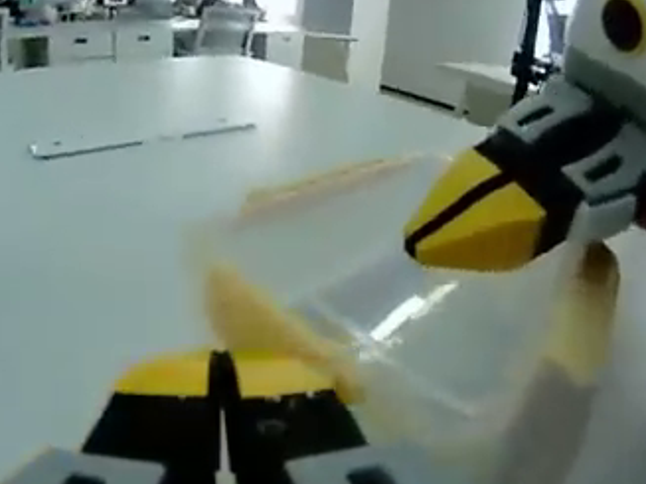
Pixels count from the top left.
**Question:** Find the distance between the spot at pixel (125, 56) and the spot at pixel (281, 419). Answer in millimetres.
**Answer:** around 2612 mm

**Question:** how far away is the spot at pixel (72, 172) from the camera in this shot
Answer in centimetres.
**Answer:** around 34.3 cm

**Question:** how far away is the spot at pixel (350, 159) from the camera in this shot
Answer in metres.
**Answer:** around 0.498 m

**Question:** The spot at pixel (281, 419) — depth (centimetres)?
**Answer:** around 7.6 cm

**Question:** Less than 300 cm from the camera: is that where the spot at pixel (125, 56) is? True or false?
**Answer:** true

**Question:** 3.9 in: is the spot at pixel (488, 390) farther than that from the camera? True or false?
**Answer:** true

